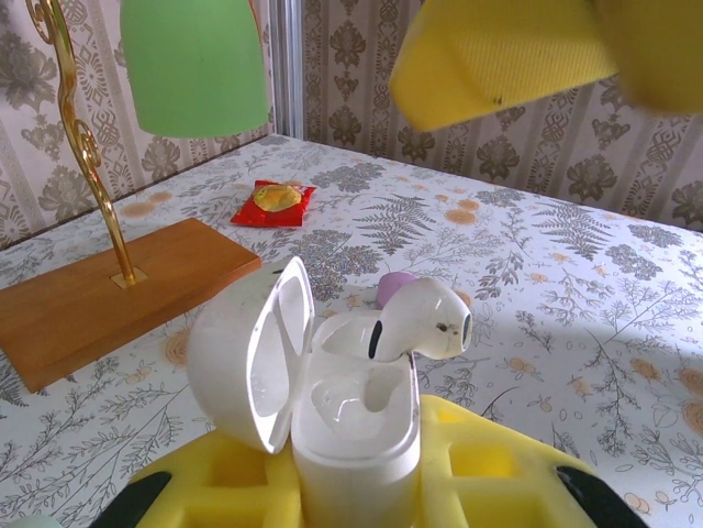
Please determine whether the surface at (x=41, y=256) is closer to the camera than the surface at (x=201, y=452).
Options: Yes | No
No
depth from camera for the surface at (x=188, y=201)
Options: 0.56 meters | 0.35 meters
0.56 meters
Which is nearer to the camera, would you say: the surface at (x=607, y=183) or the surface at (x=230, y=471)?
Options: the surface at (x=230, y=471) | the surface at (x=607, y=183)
the surface at (x=230, y=471)
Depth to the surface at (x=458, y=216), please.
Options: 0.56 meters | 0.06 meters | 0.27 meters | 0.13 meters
0.56 meters
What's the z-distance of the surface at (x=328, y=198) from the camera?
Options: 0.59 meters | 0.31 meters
0.59 meters
